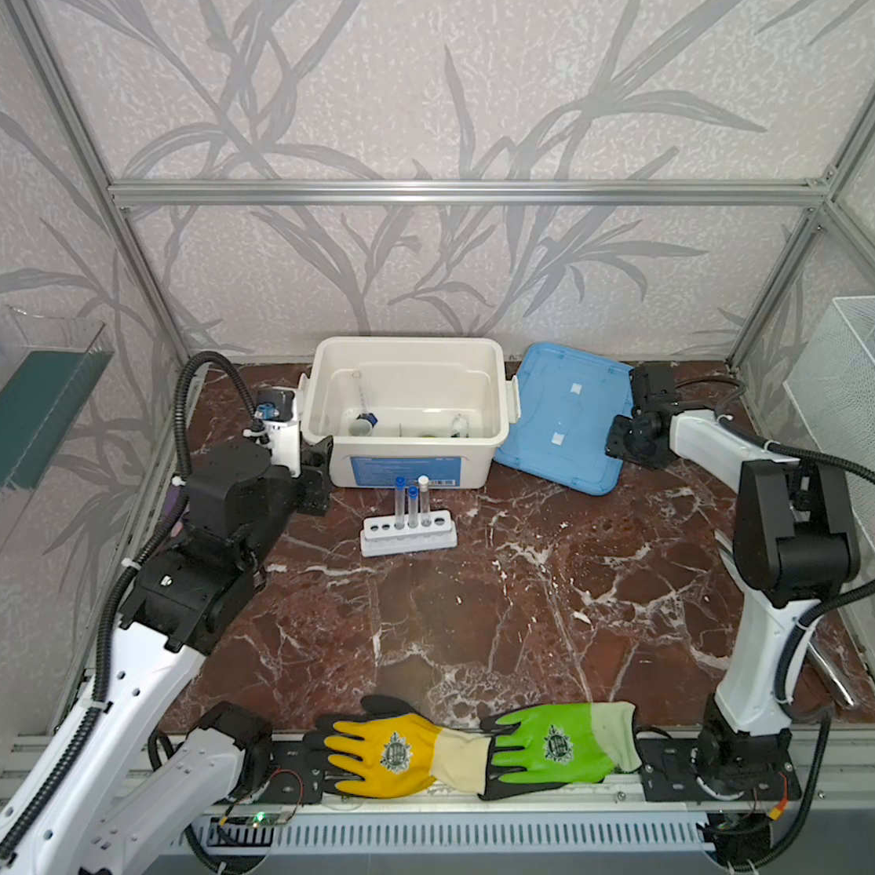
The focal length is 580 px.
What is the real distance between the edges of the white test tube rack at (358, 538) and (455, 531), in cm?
16.0
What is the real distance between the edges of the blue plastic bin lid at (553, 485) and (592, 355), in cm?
34.0
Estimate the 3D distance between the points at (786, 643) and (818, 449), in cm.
38.1
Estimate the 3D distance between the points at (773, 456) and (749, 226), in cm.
64.1
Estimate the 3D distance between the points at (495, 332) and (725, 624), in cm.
68.8
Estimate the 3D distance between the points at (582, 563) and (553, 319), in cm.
51.8
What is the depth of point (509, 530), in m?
0.990
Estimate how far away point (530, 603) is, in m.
0.911
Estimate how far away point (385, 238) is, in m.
1.065
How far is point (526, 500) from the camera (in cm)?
103.4
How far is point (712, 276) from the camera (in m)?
1.139
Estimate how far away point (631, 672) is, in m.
0.844
